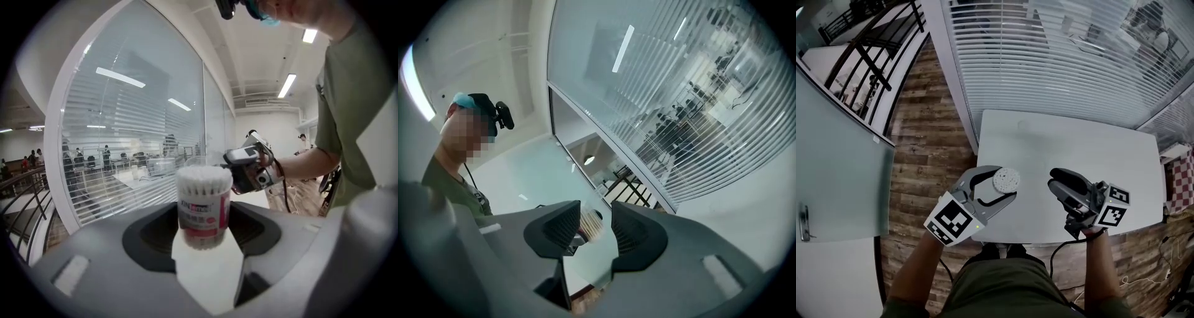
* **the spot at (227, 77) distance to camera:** 2.38 metres
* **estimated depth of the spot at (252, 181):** 0.21 metres
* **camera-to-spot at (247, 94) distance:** 2.92 metres
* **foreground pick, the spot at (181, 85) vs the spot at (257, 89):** the spot at (181, 85)
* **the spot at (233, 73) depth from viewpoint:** 2.21 metres
